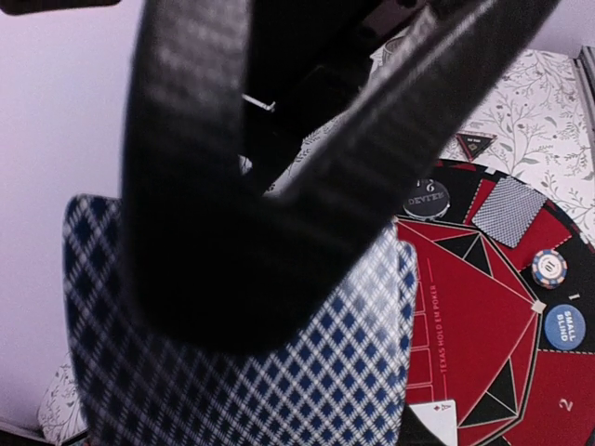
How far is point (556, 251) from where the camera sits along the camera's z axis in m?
0.266

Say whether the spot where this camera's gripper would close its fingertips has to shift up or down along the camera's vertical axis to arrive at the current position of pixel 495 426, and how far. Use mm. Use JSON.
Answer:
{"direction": "down", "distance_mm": 134}

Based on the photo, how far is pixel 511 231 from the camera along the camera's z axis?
11.86 inches

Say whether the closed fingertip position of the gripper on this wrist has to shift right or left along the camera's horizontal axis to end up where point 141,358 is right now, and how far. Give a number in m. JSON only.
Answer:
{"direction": "left", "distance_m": 0.024}

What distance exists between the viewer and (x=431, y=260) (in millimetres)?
327

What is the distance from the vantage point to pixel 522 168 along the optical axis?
0.344 m

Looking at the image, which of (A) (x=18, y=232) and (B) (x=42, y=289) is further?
(B) (x=42, y=289)

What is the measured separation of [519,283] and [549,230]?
8.0cm

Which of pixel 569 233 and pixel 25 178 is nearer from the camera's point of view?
pixel 569 233

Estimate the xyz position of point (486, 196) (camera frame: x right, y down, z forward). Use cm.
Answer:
(23.7, -2.8, 34.3)

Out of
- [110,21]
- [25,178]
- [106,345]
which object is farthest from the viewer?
[110,21]

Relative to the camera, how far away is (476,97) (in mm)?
32

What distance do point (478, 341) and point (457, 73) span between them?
308mm

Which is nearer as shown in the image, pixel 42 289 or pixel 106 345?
pixel 106 345

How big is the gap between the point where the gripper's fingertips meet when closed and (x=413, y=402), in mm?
225

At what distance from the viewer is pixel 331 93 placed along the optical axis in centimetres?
10.8

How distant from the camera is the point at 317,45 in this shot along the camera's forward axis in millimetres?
96

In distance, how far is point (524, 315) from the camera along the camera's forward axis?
249mm

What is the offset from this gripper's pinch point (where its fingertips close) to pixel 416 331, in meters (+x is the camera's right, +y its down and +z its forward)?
(0.123, 0.061, 0.196)

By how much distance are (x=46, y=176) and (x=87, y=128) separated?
108 mm

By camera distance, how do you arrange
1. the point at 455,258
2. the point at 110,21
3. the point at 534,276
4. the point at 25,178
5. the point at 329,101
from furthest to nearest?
the point at 110,21
the point at 25,178
the point at 455,258
the point at 534,276
the point at 329,101

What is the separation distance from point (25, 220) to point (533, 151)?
2.541 ft

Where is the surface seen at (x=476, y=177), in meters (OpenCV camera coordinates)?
(0.236, -0.054, 0.364)

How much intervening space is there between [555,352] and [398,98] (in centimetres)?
33.2

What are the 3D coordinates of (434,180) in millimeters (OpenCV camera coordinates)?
(182, -50, 384)

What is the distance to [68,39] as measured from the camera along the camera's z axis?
14.54 inches

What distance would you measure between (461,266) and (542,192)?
0.507 feet
